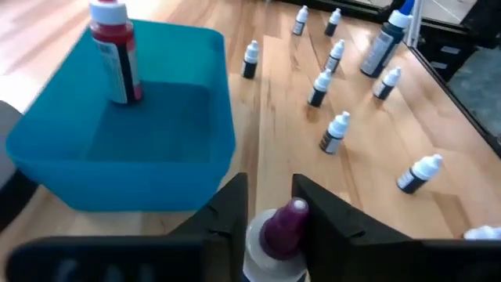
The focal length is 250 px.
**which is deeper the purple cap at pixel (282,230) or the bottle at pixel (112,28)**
Probably the bottle.

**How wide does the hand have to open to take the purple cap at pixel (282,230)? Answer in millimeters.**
Best guess: 14 millimeters.

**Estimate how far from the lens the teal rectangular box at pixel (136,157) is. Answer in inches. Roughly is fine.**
Approximately 9 inches.

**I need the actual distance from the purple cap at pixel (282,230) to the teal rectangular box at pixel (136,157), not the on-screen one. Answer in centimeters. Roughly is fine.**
Close to 18 centimeters.

